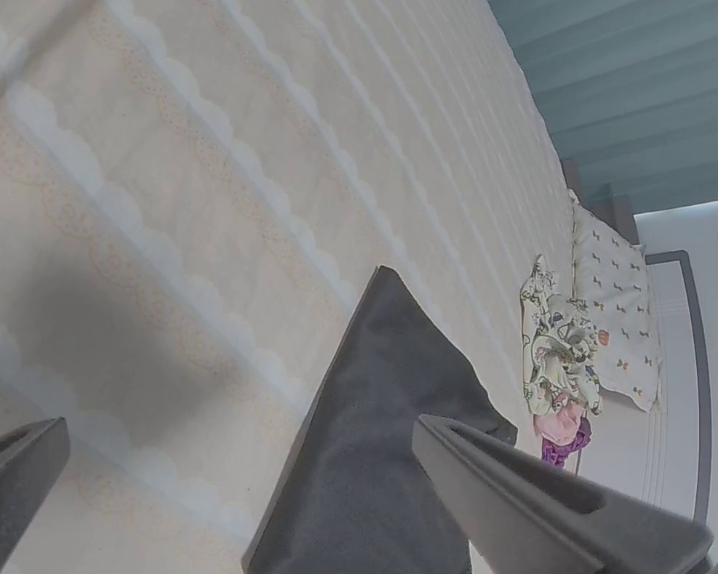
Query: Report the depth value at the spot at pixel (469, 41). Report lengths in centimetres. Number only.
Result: 64.1
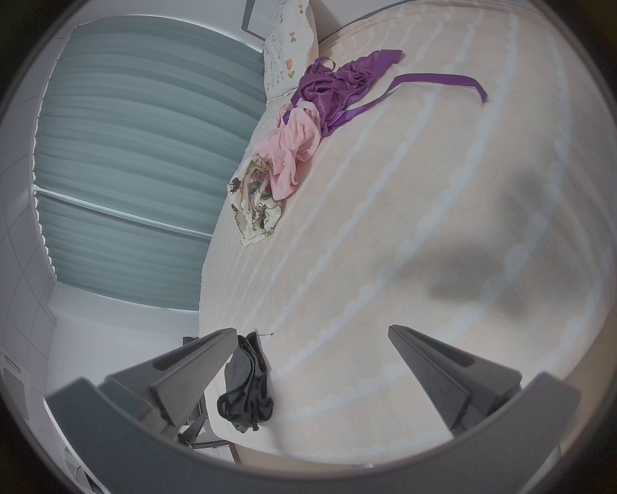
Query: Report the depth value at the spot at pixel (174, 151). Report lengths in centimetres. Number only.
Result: 105.7
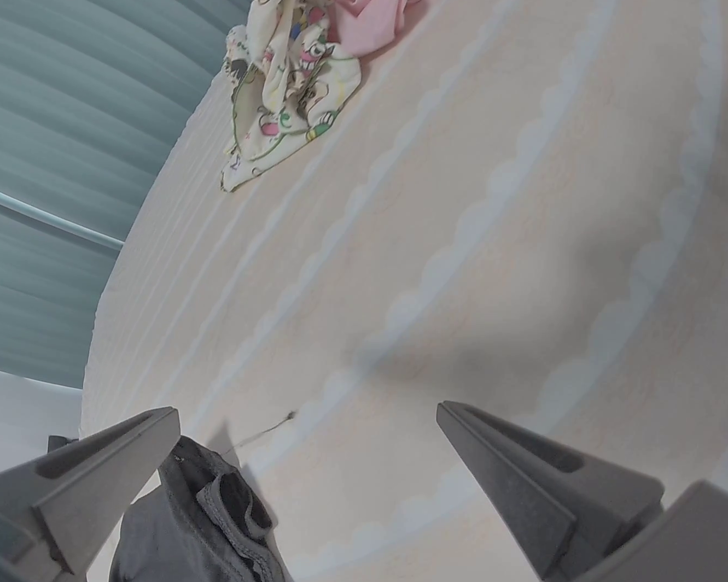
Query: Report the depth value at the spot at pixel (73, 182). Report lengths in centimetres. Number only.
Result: 87.6
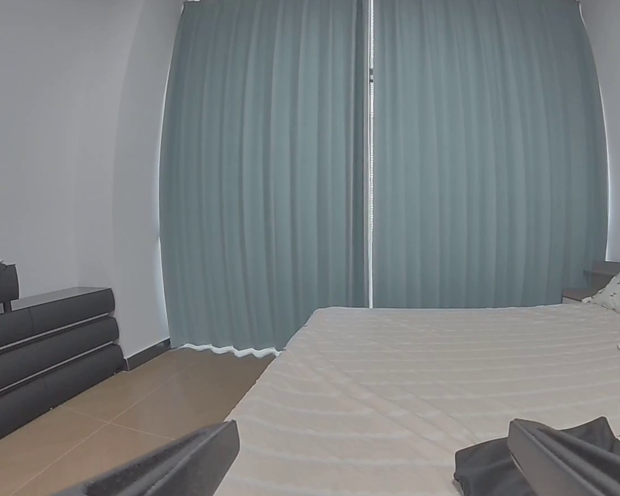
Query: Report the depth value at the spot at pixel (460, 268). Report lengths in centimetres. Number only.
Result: 175.3
